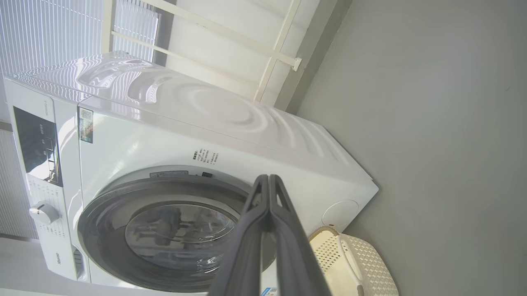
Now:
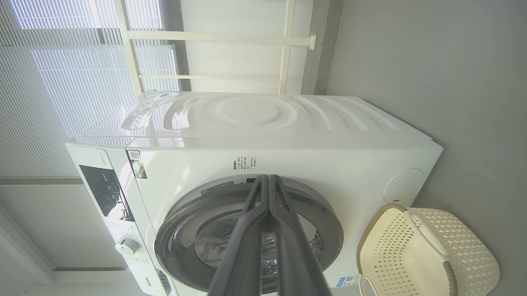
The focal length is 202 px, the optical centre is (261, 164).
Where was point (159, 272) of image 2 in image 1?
[74, 250]
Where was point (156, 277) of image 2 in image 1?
[70, 255]
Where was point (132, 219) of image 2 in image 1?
[60, 184]
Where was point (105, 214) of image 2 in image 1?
[27, 170]
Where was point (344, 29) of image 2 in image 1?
[327, 63]
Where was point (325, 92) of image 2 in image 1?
[296, 113]
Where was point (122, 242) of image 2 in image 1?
[39, 207]
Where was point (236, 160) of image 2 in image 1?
[198, 151]
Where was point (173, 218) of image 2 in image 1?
[111, 193]
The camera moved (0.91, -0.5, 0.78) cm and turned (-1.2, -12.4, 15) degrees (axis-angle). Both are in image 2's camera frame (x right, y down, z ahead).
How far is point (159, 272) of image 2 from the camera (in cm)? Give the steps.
Match in image 1: (74, 250)
Lens distortion: too large to triangulate
Depth by eye ≈ 61.6 cm
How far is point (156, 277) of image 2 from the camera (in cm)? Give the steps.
Match in image 1: (70, 255)
Lens distortion: too large to triangulate
Depth by eye ≈ 62.7 cm
